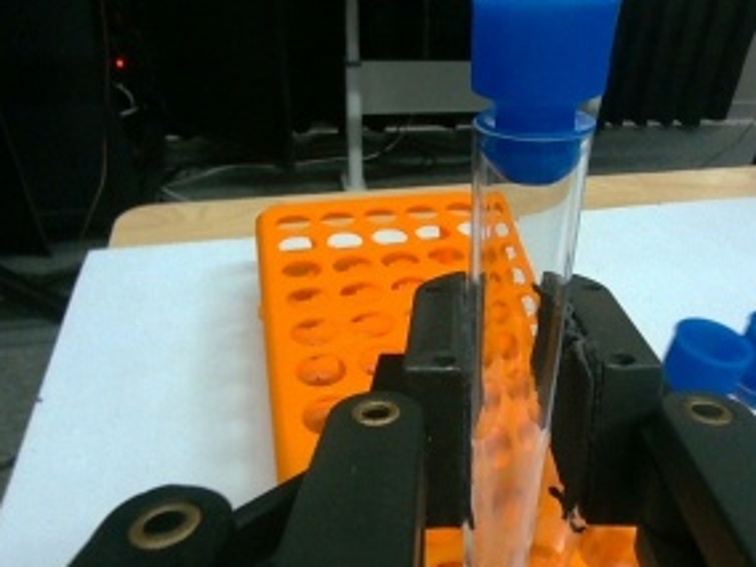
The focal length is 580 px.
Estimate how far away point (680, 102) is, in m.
2.438
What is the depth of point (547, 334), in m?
0.074
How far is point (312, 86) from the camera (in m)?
1.982
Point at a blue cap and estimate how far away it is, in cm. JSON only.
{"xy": [709, 358], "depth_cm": 11.7}
